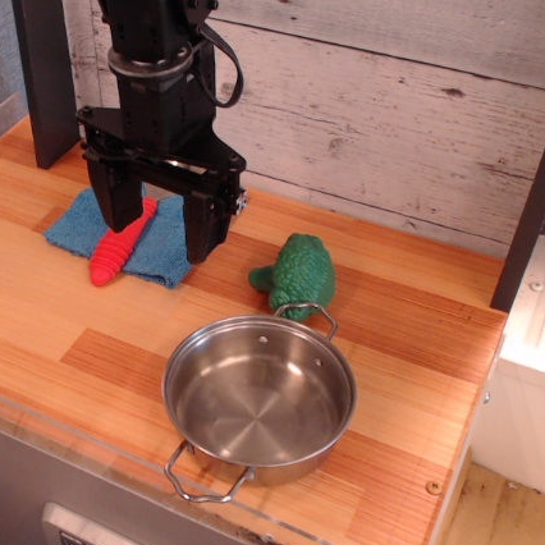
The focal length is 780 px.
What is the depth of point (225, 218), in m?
0.41
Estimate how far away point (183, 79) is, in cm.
36.8
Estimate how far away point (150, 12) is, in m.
0.34
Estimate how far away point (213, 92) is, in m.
0.40
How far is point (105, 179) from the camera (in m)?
0.42
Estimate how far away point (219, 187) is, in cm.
38.4
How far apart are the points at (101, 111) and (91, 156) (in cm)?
2.4
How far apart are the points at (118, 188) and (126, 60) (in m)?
0.09
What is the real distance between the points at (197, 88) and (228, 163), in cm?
4.1
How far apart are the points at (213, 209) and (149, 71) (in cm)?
7.5
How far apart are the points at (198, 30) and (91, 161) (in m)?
0.10
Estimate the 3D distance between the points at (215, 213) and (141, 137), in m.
0.05
